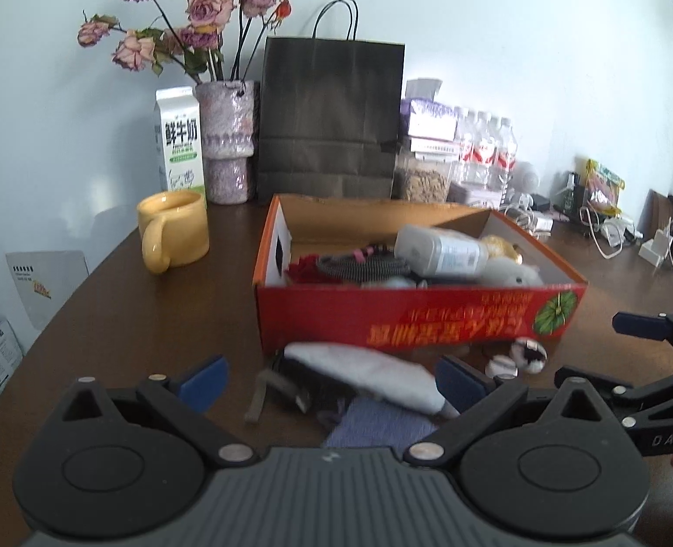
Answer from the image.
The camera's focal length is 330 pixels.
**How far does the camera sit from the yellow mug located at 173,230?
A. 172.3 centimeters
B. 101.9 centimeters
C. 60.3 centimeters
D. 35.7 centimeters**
D

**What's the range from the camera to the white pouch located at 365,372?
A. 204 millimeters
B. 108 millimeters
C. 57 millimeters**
A

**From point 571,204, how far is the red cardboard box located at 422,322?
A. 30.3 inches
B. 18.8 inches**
A

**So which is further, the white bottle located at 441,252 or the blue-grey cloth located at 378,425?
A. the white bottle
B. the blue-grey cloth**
A

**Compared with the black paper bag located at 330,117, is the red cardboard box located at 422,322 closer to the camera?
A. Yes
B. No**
A

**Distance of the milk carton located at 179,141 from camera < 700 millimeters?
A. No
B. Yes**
B

